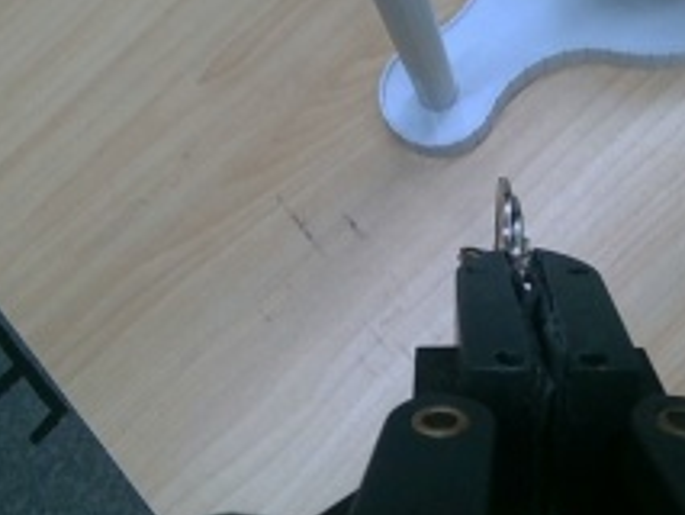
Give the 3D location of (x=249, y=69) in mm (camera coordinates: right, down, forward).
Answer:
(-47, -99, 383)

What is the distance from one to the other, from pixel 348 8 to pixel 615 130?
0.503ft

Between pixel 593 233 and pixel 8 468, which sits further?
pixel 8 468

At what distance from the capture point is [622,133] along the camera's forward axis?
32.3 centimetres

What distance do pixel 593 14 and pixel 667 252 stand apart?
0.120 meters

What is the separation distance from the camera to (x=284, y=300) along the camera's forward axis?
1.168 feet

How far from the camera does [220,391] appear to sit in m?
0.358

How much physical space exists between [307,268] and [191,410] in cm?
9.1

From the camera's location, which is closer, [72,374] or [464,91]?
[464,91]

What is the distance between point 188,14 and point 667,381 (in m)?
0.313

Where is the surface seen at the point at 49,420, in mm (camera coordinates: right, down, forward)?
(-419, 237, 1084)

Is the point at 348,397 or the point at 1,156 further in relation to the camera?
the point at 1,156

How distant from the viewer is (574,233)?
32.1cm

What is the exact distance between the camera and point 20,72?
0.421 m

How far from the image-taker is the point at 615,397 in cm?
7.3

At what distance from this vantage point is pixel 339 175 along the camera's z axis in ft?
1.178

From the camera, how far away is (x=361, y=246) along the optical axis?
350 mm

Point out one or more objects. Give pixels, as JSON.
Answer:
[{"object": "key ring", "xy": [506, 220]}]
